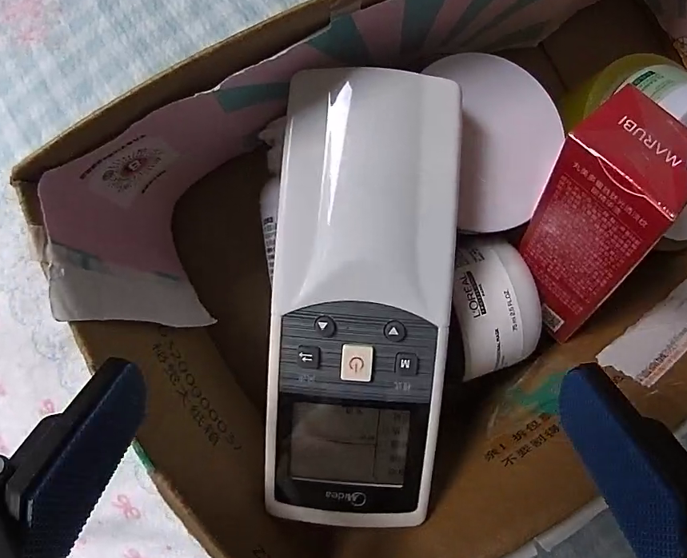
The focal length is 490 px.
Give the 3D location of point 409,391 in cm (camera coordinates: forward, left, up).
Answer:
(15.4, -2.1, -3.6)

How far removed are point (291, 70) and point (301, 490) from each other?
139 mm

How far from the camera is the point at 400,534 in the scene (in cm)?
15.9

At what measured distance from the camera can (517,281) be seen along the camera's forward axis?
0.569ft

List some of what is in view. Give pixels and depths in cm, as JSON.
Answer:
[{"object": "round white lid", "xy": [503, 156], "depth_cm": 17.1}, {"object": "red MARUBI carton", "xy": [611, 208], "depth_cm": 13.5}, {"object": "white remote control", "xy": [361, 288], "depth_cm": 15.1}, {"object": "cardboard box", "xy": [435, 544], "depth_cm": 14.7}]

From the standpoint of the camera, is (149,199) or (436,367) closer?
(436,367)

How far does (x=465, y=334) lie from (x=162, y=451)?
0.357 ft

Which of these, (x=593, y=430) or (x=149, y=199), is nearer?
(x=593, y=430)

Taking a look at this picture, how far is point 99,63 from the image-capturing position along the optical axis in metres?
0.209

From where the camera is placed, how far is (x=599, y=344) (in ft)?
0.623

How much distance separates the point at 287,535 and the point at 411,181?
0.130 meters

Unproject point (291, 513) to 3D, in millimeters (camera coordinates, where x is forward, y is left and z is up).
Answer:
(159, 18, -83)

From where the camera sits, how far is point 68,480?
77mm

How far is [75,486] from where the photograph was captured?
0.079 metres

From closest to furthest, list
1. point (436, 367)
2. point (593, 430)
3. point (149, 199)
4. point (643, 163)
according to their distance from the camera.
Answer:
point (593, 430)
point (643, 163)
point (436, 367)
point (149, 199)

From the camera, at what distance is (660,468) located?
70 millimetres

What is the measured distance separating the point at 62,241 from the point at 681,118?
0.215m

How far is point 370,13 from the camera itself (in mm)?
134
